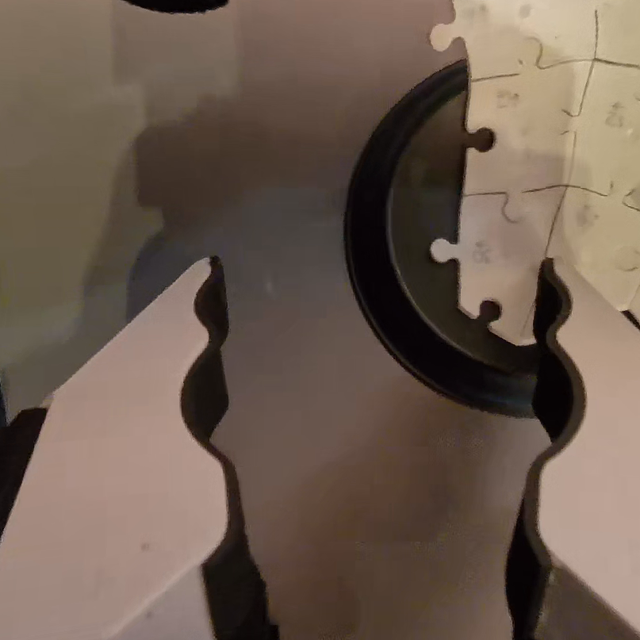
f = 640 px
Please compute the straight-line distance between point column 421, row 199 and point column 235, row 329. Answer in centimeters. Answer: 6 centimeters
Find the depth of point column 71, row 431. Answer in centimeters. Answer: 9 centimeters
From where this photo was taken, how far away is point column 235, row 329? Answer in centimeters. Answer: 16 centimeters
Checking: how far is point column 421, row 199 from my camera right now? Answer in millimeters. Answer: 153 millimeters
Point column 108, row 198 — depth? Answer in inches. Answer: 7 inches
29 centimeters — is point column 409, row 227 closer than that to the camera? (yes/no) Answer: yes
